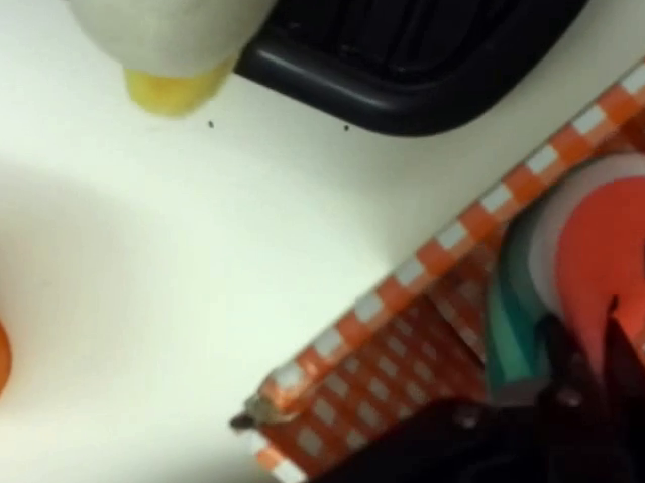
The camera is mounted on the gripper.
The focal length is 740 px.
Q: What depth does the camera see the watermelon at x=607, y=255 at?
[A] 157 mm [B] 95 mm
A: A
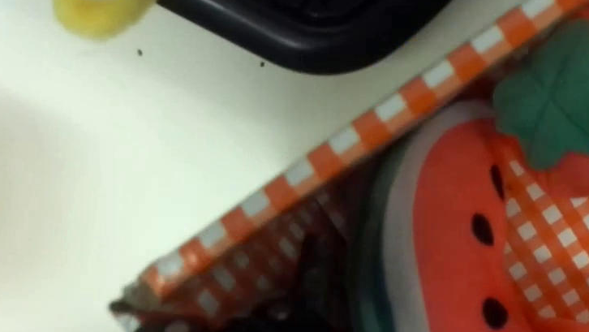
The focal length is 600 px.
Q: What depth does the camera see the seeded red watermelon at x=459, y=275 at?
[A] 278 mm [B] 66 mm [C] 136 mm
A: C
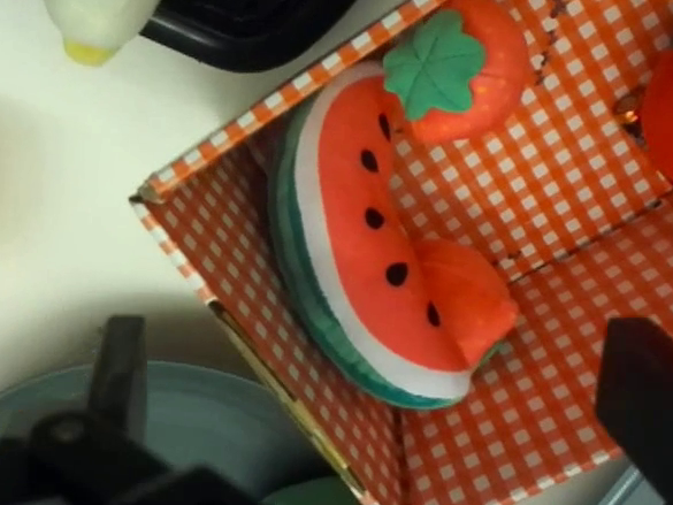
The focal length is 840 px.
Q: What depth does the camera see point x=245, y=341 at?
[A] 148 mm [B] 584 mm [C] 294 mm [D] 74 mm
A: C
